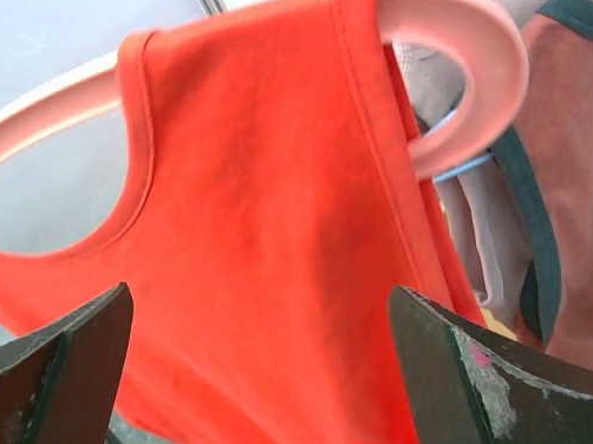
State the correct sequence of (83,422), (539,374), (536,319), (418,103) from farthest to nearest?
(536,319) → (418,103) → (83,422) → (539,374)

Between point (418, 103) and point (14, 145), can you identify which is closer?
point (14, 145)

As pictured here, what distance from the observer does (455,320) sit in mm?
112

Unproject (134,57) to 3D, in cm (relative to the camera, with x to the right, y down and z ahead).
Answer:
(-5.2, -5.2, 14.4)

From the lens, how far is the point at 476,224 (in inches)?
12.77

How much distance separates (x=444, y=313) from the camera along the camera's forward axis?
0.12 metres

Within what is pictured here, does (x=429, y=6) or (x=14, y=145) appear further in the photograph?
(x=14, y=145)

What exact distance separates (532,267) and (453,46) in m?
0.28

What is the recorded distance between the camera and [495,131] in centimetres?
15.8

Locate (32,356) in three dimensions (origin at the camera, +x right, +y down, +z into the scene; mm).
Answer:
(-52, 26, 86)

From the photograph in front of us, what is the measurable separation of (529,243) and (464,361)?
280 mm

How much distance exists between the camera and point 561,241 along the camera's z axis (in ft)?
1.06

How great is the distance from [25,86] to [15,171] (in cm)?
14.0

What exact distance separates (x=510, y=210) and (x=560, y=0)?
132mm

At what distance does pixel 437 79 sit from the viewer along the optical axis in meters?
0.26

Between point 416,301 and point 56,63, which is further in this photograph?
point 56,63

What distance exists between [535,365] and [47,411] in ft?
0.31

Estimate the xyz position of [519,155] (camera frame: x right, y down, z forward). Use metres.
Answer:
(0.128, -0.038, 0.275)

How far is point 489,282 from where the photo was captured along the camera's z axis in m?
0.34

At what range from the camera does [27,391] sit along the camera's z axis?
0.08 meters

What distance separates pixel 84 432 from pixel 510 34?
5.94 inches

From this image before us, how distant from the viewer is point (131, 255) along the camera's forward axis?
0.711 feet

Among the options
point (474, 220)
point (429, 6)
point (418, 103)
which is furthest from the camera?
point (474, 220)
